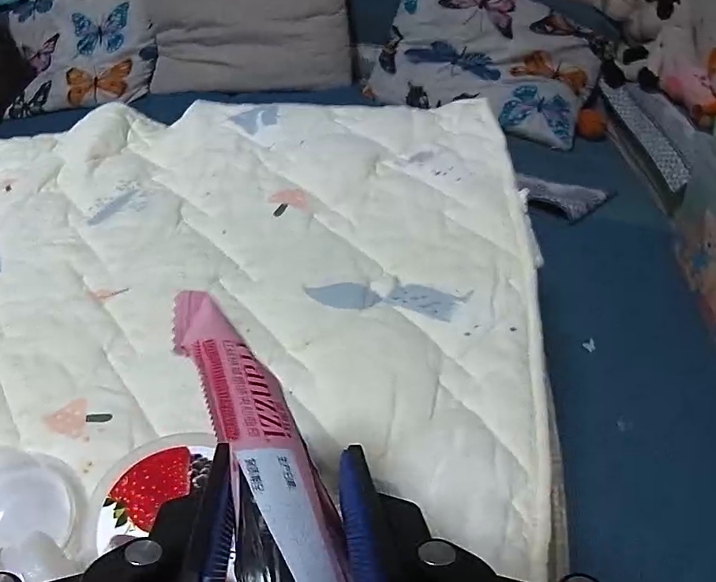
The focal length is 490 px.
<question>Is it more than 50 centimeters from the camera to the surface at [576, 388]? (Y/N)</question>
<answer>Y.</answer>
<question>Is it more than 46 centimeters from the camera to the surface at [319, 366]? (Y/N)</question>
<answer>N.</answer>
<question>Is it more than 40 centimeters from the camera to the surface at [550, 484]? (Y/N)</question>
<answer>N.</answer>
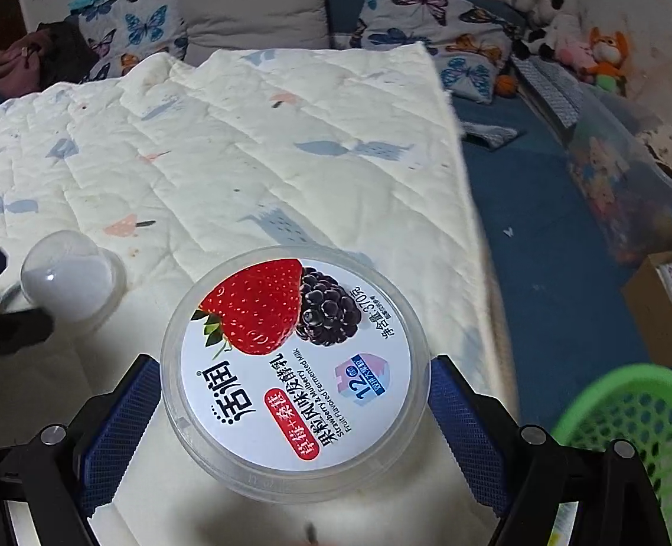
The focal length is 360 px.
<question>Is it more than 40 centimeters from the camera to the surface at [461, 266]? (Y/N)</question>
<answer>N.</answer>
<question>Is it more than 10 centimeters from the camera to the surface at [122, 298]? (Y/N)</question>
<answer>Y.</answer>
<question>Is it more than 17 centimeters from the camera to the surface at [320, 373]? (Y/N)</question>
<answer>N.</answer>
